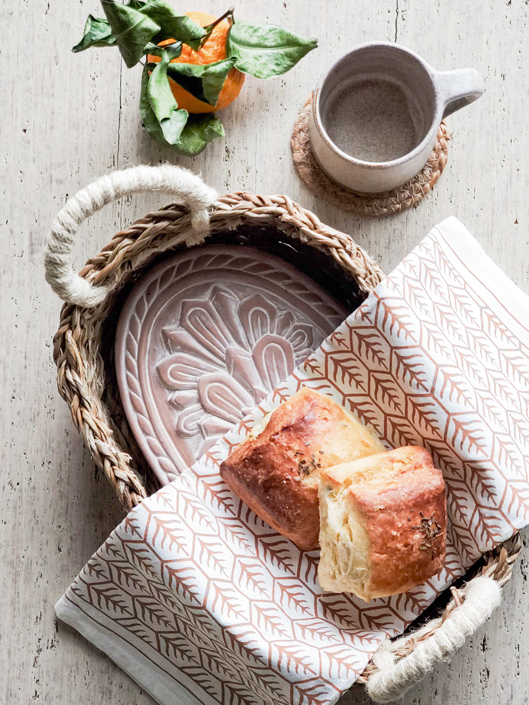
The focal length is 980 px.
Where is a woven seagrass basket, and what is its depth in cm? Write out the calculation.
Pixel: (104, 310)
Opposite edges: (87, 187), (447, 653)
Span in pixels = √((447 - 87)² + (653 - 187)²) = 589 px
Physical span ≈ 37.0 cm
Depth = focal length × physical span / span in pixels = 980 × 37.0 / 589 = 61.6 cm
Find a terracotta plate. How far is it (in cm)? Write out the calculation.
Pixel: (211, 345)
Opposite edges: (132, 432), (289, 264)
Span in pixels = √((289 - 132)² + (432 - 264)²) = 230 px
Physical span ≈ 15.7 cm
Depth = focal length × physical span / span in pixels = 980 × 15.7 / 230 = 66.9 cm
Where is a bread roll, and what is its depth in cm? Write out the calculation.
Pixel: (295, 462)
Opposite edges: (257, 513), (337, 405)
Span in pixels = √((337 - 257)² + (513 - 405)²) = 134 px
Physical span ≈ 8.2 cm
Depth = focal length × physical span / span in pixels = 980 × 8.2 / 134 = 60.0 cm
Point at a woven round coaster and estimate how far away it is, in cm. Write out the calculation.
Pixel: (356, 199)
Opposite edges: (294, 164), (431, 187)
Span in pixels = √((431 - 294)² + (187 - 164)²) = 139 px
Physical span ≈ 9.8 cm
Depth = focal length × physical span / span in pixels = 980 × 9.8 / 139 = 69.1 cm
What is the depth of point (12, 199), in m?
0.707
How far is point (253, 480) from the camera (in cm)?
59.5
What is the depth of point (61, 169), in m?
0.706
